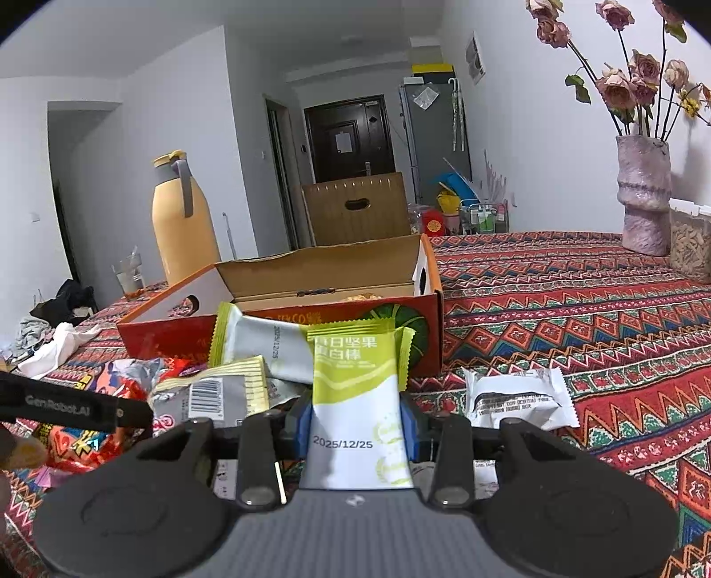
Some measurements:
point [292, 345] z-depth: 23 cm
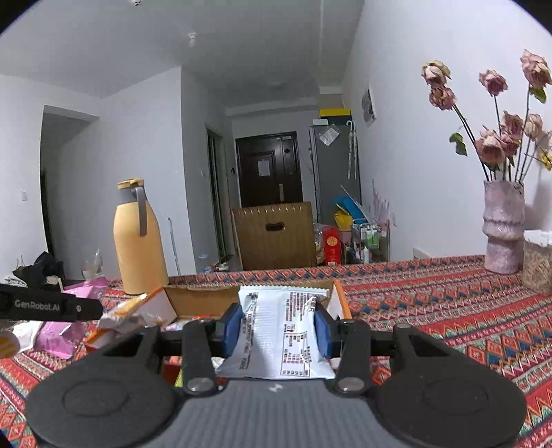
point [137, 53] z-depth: 185 cm
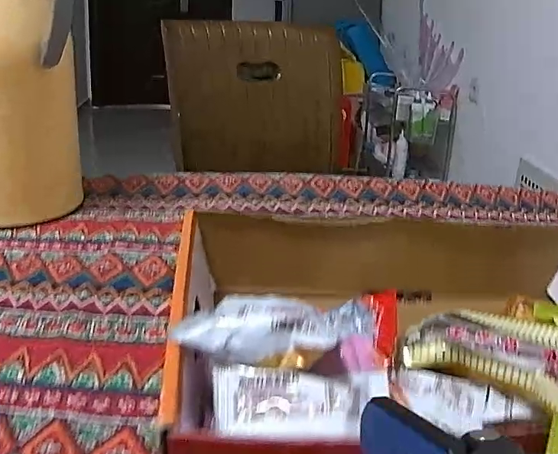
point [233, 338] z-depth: 24 cm
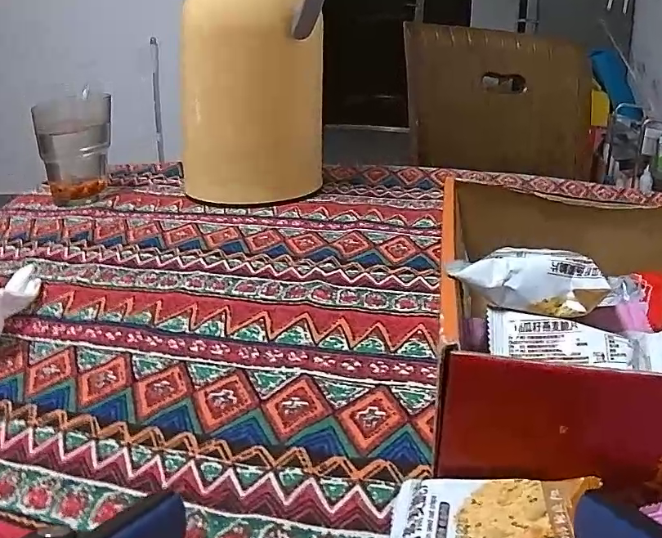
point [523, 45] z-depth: 113 cm
